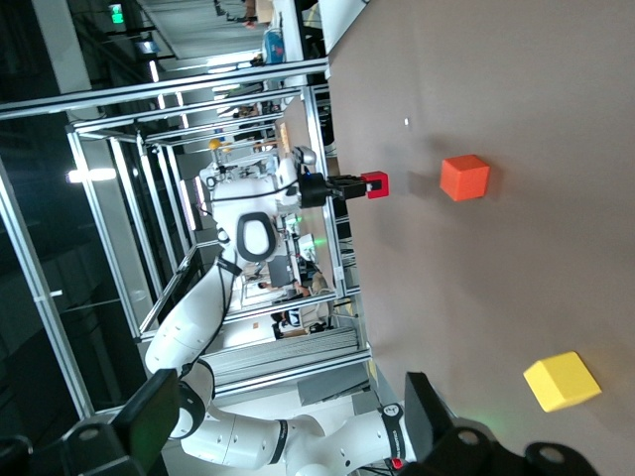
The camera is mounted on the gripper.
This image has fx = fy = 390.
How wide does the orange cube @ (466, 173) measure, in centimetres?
6.4 centimetres
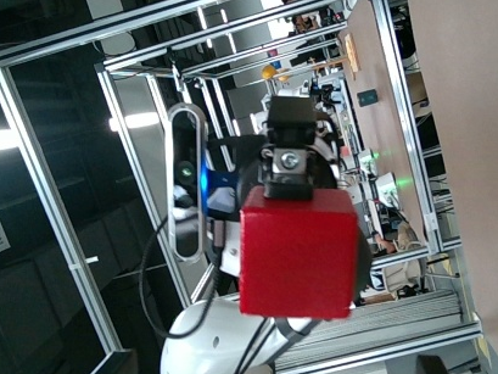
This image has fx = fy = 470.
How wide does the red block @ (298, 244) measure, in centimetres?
6.3 centimetres
